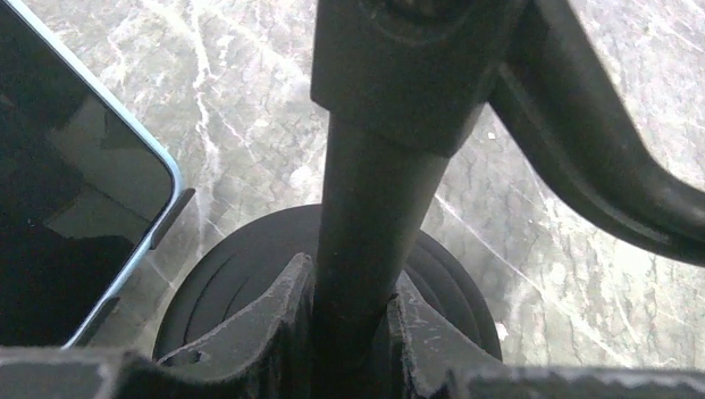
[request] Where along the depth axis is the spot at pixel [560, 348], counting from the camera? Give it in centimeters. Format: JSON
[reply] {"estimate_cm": 18.1}
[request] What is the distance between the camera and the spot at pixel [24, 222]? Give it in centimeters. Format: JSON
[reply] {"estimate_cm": 13.3}
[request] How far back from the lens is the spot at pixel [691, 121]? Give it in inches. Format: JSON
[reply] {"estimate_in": 10.5}
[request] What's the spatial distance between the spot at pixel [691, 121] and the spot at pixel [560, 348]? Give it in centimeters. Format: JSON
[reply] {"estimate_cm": 17.4}
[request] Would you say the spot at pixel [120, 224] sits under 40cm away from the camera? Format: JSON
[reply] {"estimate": true}
